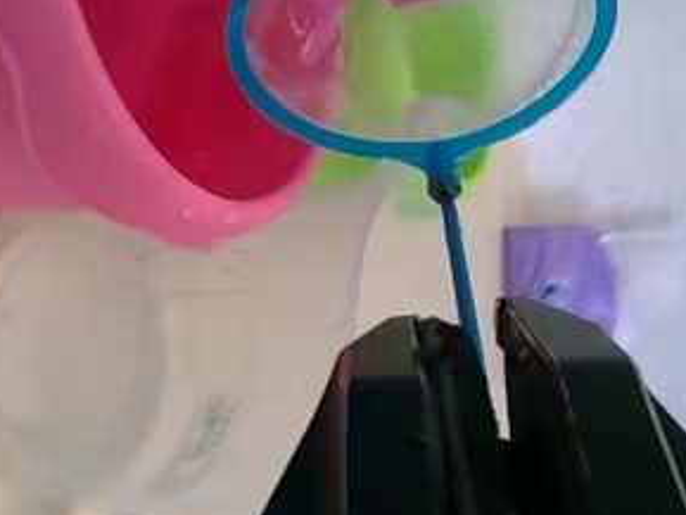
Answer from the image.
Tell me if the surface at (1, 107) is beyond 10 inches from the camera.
No.
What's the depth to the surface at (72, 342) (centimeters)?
Around 24.1 centimeters.
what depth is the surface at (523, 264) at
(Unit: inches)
Around 21.4 inches.
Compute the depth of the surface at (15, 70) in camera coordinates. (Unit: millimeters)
Around 149 millimeters.
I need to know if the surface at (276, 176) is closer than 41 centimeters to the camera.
Yes.
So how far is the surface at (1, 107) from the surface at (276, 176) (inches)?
Around 2.6 inches.
